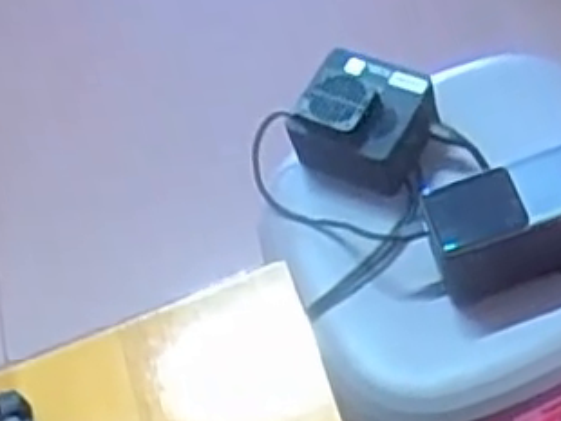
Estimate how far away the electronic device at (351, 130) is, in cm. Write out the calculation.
Opposite edges: (299, 95), (427, 143)
Physical span ≈ 9.0 cm
Span in pixels = √((427 - 299)² + (143 - 95)²) = 137 px
Focal length ≈ 1060 px
Depth = focal length × physical span / span in pixels = 1060 × 9.0 / 137 = 69.6 cm
